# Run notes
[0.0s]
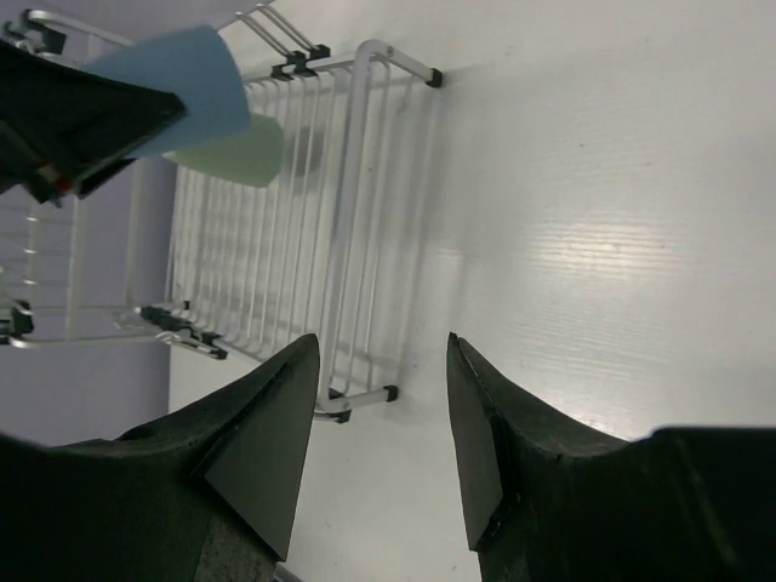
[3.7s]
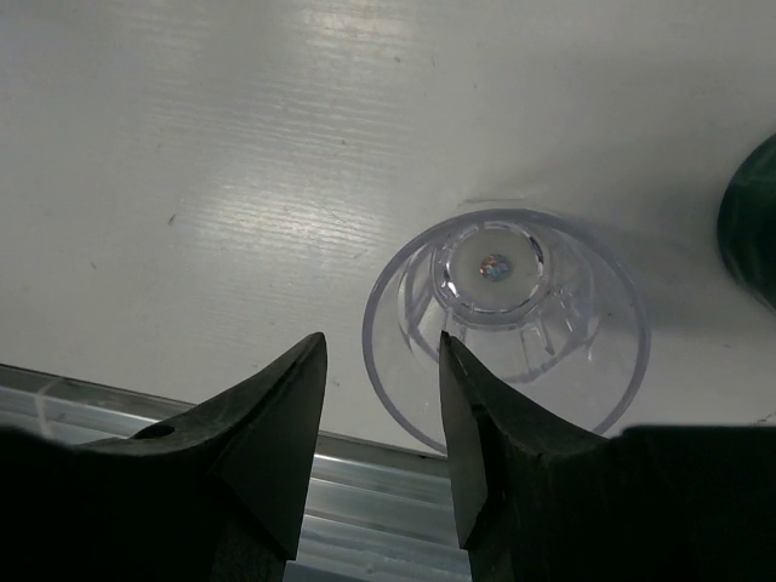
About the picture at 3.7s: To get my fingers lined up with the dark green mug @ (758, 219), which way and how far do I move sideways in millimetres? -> About 144 mm to the right, I think.
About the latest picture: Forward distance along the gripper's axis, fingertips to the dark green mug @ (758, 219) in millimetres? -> The dark green mug @ (758, 219) is 57 mm ahead.
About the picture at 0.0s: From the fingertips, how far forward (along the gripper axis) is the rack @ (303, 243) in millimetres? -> About 311 mm.
